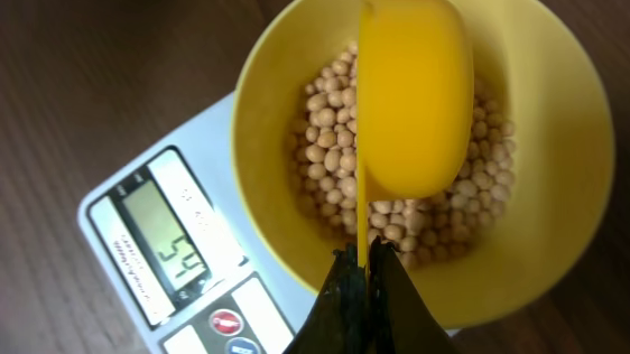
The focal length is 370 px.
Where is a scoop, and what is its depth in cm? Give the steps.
Location: (415, 90)
Edges: (358, 103), (471, 106)
Size in the image = √((471 - 358)² + (106 - 103)²) = 113 px
Actual size ≈ 3.1 cm
Distance = focal length · actual size / size in the image = 370 · 3.1 / 113 = 10.2 cm
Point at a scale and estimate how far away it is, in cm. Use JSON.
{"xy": [213, 298], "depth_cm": 16.4}
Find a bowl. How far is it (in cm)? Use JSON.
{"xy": [531, 61], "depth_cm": 12.6}
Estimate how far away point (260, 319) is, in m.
0.161
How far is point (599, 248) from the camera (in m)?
0.188
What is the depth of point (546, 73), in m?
0.124
